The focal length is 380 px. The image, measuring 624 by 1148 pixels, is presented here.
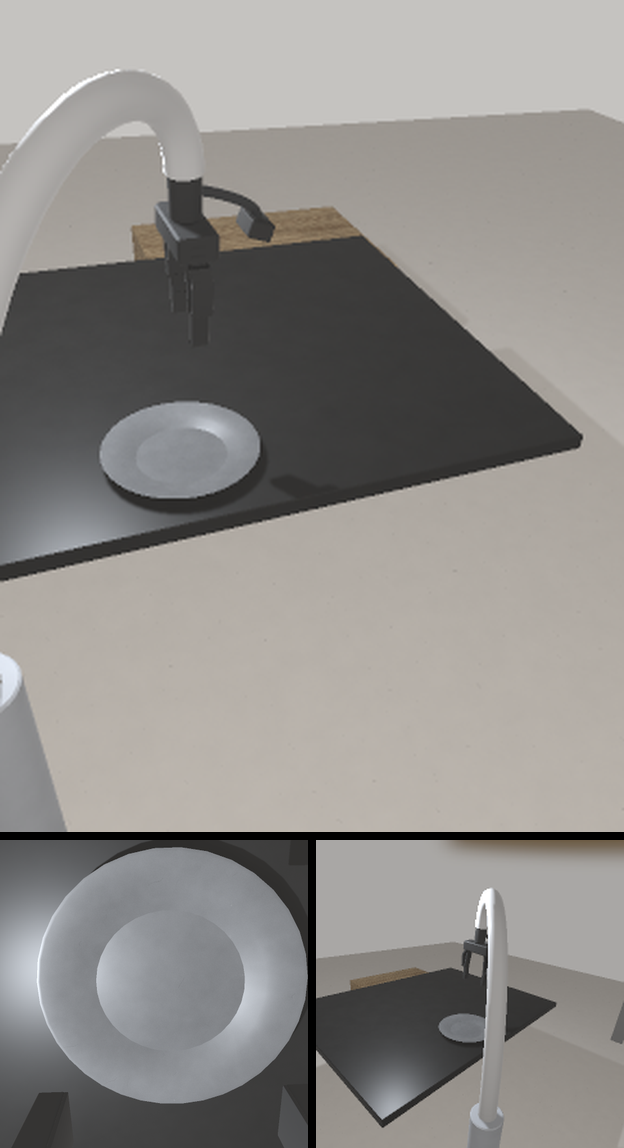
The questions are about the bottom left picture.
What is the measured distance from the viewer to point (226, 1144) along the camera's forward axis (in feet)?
1.41

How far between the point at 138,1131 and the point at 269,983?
0.22 meters

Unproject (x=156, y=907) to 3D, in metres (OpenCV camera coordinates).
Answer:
(0.003, -0.076, 0.337)

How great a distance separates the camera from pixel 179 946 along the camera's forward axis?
13.75 inches

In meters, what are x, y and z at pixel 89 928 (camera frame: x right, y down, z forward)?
(-0.057, -0.058, 0.340)

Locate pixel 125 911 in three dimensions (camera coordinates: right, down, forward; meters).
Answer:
(-0.026, -0.073, 0.337)

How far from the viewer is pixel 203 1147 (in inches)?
16.96

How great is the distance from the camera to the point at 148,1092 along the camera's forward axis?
38.8cm

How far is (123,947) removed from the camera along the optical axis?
352mm

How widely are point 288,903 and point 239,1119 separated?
0.758 ft

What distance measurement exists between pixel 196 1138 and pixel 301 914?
26.1 cm

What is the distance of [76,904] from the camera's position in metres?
0.33

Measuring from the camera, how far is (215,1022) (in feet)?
1.23

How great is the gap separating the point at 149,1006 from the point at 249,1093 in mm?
144

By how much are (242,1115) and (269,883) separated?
24.1 centimetres

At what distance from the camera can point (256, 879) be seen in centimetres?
31.2

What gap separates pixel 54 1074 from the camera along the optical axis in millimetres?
406
